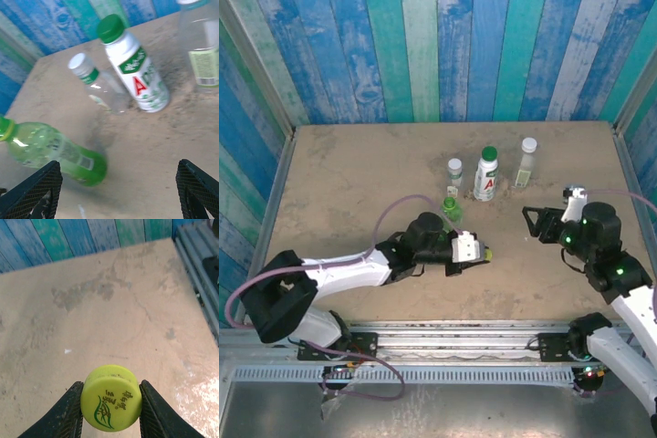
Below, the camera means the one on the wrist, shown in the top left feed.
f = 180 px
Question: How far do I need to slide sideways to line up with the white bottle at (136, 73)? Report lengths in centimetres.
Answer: 2.9 centimetres right

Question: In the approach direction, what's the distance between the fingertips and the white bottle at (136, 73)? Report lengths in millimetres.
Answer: 210 millimetres

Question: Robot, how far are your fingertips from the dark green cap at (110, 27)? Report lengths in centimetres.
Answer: 20.3 centimetres

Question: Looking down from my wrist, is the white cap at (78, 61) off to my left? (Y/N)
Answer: Y

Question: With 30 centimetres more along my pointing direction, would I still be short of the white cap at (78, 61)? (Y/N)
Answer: N

